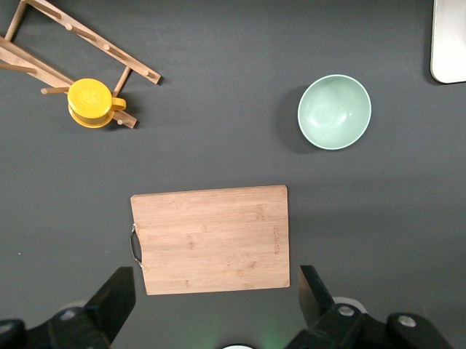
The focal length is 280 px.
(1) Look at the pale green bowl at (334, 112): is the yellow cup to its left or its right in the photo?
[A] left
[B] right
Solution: A
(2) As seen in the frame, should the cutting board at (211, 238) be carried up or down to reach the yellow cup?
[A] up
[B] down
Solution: A
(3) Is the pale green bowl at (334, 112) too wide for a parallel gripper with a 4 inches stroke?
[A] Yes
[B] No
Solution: A
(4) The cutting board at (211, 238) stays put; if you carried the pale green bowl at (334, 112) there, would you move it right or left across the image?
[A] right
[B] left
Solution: B
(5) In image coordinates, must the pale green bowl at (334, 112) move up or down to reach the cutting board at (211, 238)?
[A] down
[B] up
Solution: A
